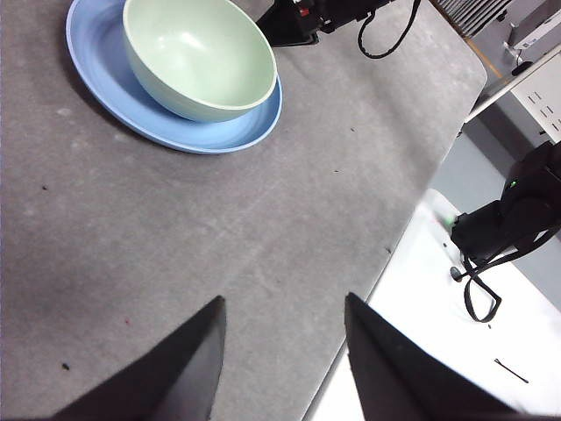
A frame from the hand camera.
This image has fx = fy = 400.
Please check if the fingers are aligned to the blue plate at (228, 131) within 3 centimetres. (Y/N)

N

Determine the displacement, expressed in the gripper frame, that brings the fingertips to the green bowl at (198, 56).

Roughly 9.3 centimetres left, 7.6 centimetres up and 33.9 centimetres forward.

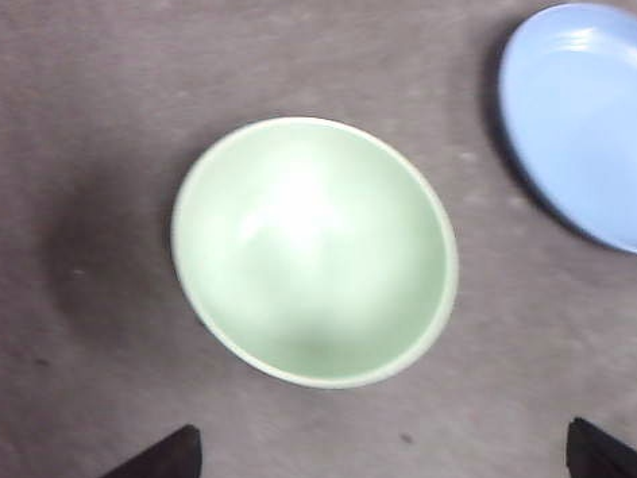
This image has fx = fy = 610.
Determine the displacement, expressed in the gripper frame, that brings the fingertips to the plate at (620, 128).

Roughly 17.3 centimetres right, 2.5 centimetres up and 36.8 centimetres forward.

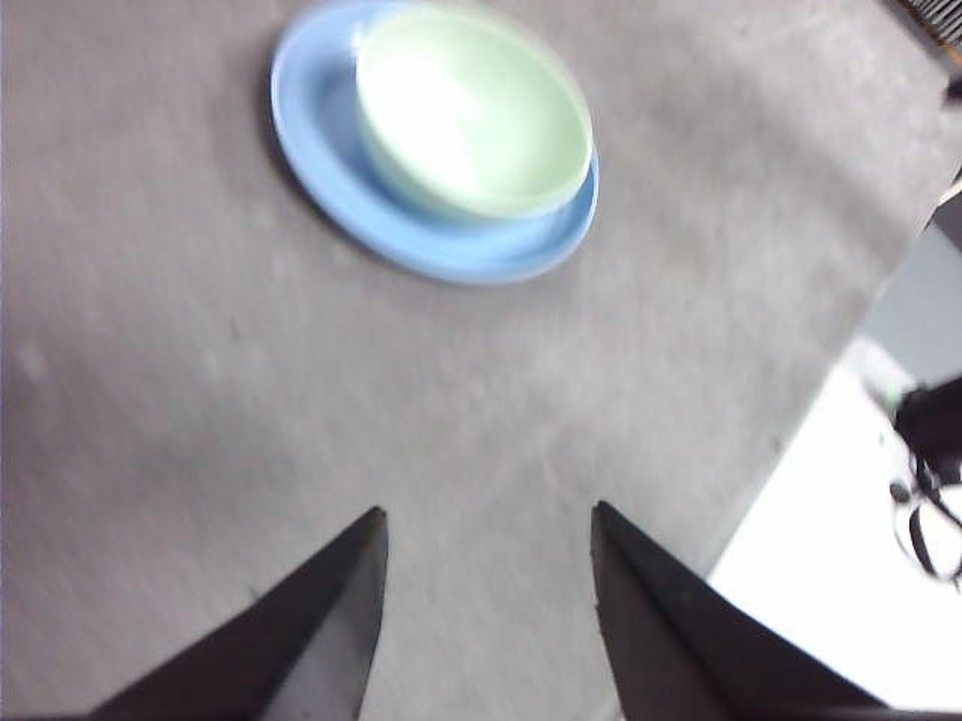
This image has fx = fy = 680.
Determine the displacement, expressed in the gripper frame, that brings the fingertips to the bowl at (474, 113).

Roughly 1.3 centimetres left, 6.7 centimetres up and 36.4 centimetres forward.

